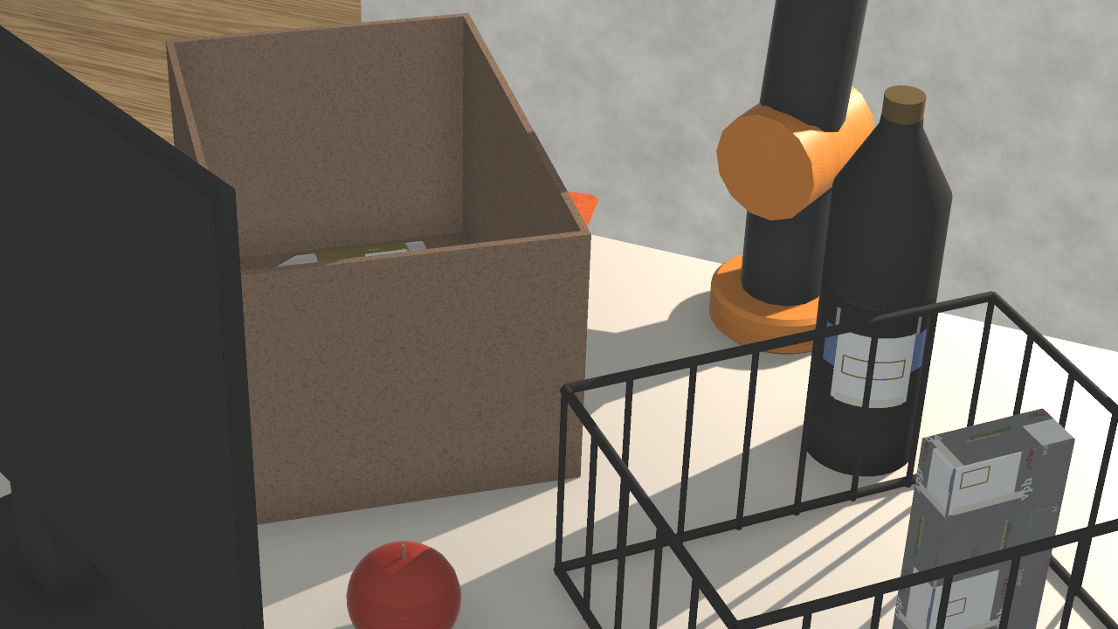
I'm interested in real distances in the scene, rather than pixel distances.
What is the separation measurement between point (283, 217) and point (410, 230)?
0.119m

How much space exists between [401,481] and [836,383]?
1.114 ft

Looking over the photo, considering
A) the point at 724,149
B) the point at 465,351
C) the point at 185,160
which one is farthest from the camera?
the point at 724,149

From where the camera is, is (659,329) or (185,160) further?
(659,329)

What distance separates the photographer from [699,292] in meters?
1.823

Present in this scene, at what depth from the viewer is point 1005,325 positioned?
7.241ft

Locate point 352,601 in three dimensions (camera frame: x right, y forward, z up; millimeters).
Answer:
(-140, 1397, -195)

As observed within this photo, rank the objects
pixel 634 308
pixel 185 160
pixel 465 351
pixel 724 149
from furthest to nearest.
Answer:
pixel 634 308 → pixel 724 149 → pixel 465 351 → pixel 185 160

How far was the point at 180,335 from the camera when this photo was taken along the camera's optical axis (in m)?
1.111

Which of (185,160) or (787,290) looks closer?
(185,160)

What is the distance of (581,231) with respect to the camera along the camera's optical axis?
4.846 feet

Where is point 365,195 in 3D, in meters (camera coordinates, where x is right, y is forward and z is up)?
(-0.173, 1.842, 0.107)

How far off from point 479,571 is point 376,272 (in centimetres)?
23.5

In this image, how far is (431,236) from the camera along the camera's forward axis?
188.3 centimetres

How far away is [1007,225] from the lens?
214.6 centimetres

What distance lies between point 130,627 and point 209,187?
500 mm

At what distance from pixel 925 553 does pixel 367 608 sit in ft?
1.229

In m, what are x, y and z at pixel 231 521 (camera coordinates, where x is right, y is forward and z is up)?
(-0.182, 1.144, -0.115)

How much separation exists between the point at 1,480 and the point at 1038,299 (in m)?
1.123

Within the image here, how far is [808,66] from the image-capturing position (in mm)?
1618

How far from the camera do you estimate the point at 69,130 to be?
3.703ft

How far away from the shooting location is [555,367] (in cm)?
153.0

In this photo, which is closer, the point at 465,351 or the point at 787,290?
the point at 465,351
